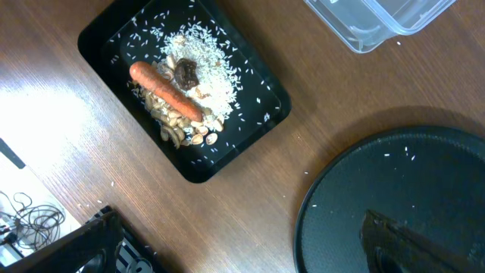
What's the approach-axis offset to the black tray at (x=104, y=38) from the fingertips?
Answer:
That'd be 32.1 centimeters.
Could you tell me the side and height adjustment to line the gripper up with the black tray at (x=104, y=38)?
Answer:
20.7 centimeters left and 4.4 centimeters up, then it's aligned.
